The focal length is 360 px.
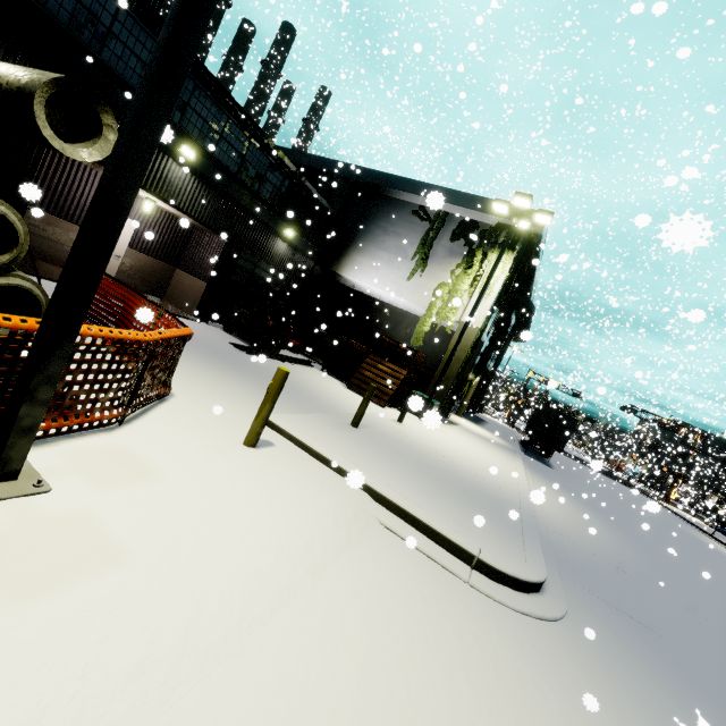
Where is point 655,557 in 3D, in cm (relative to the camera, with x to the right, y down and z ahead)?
(964, 642, 1198)

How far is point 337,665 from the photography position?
9.16 feet

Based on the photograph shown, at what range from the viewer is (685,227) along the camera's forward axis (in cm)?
137

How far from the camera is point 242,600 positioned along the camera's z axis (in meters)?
2.88

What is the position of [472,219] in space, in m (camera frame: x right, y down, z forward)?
(5.53, -7.25, 18.33)

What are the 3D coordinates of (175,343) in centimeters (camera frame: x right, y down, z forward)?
(-263, -28, 508)

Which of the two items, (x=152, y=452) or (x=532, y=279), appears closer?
(x=152, y=452)

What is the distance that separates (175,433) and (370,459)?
3645 millimetres

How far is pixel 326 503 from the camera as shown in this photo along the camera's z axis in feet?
16.1

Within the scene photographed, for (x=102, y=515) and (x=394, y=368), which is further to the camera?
(x=394, y=368)

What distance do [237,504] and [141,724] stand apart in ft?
6.95

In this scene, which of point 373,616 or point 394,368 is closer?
point 373,616

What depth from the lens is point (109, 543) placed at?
2.76 m

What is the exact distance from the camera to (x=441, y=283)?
18516 mm

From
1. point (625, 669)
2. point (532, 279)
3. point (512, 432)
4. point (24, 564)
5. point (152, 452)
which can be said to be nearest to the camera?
point (24, 564)

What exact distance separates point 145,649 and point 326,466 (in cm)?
407

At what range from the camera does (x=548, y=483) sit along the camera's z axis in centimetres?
1686

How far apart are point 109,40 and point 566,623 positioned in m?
15.8

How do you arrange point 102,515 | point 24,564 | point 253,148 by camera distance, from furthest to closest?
point 253,148 > point 102,515 > point 24,564

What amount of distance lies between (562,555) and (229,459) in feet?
24.0

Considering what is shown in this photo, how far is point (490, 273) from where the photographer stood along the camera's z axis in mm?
15289

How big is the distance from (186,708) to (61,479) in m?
2.17

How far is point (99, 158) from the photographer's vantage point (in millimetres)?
5793
